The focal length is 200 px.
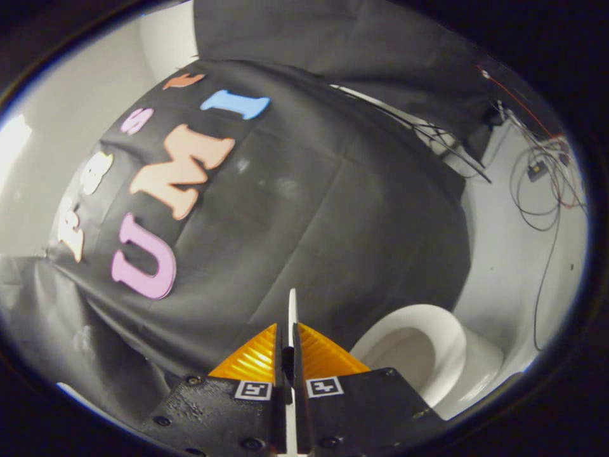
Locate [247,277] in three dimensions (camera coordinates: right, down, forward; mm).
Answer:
(-151, 151, 519)

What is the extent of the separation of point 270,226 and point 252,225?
0.05 meters

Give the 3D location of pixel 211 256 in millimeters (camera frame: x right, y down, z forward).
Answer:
(-261, 91, 530)

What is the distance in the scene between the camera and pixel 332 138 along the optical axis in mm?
569

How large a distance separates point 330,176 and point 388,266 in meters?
0.33

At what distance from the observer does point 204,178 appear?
0.56 meters

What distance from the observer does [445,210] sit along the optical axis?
0.55 m

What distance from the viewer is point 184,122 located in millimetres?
589

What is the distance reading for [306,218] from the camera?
53.9 centimetres

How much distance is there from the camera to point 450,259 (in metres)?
0.52

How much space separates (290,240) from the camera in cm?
53.2

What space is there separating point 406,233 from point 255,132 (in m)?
0.58

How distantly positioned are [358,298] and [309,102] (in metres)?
0.75

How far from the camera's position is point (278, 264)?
1.717 ft

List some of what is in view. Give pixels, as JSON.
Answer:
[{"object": "raised toilet lid", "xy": [292, 308]}]
